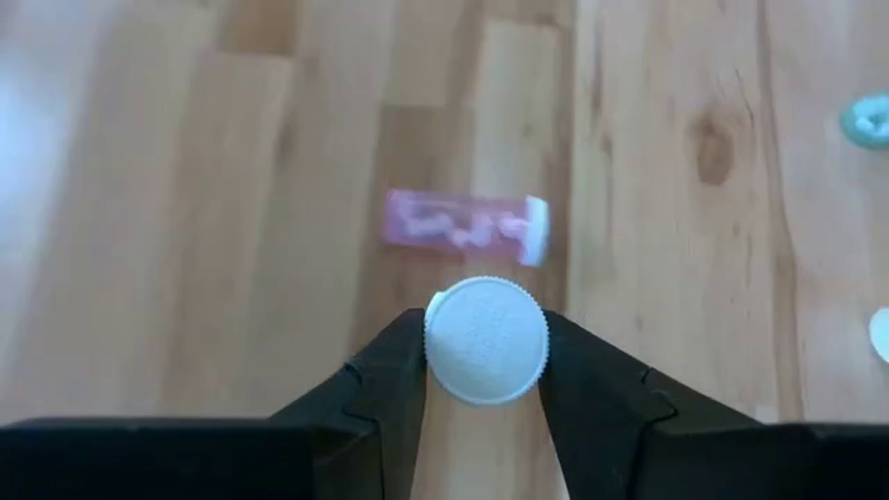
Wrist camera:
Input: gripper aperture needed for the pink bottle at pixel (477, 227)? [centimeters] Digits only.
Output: 2.4
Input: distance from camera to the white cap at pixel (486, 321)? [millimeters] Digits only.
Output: 96
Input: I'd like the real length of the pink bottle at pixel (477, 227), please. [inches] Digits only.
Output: 2.6
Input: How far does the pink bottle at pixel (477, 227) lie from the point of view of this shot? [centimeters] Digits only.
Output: 19.0
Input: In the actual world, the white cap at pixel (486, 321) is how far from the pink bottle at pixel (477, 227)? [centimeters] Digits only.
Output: 9.8
